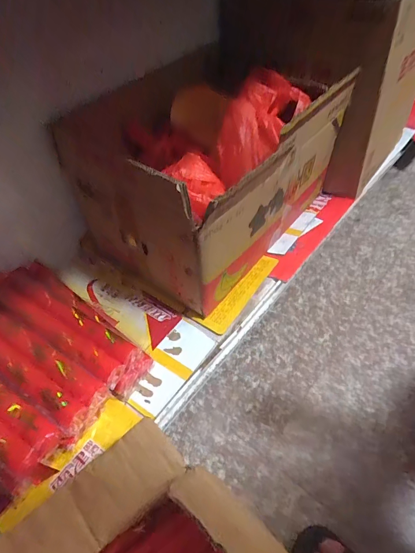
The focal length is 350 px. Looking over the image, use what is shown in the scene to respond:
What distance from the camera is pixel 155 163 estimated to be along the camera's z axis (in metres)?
0.684

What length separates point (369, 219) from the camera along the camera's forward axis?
0.909 m

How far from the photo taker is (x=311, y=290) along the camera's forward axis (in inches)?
30.89

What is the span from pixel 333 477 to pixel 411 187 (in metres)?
0.764

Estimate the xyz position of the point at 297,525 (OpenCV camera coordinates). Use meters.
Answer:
(0.133, 0.367, 0.523)

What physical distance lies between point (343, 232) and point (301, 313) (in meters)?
0.263

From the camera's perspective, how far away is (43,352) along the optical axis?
50.5 cm

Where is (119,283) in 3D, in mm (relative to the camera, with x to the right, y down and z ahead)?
(-170, 14, 685)

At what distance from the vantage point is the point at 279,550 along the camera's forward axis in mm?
350

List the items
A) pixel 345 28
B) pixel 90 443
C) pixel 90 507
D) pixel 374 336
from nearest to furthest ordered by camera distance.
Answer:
pixel 90 507 → pixel 90 443 → pixel 345 28 → pixel 374 336

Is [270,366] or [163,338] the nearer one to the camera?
[163,338]

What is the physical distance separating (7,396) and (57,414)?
0.075 meters

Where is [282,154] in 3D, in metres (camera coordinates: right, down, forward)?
(0.098, -0.159, 0.462)

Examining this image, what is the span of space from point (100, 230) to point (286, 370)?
435 mm

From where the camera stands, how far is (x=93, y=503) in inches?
13.66

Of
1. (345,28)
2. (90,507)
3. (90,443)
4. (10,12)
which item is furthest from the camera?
(10,12)

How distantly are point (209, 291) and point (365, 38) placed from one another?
54.2 centimetres

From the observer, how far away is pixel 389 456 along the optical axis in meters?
0.578

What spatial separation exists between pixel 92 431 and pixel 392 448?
18.89 inches

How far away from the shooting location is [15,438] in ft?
1.413

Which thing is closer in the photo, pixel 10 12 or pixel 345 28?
pixel 345 28

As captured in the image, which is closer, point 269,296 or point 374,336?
point 269,296

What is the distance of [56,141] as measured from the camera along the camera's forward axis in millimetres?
522
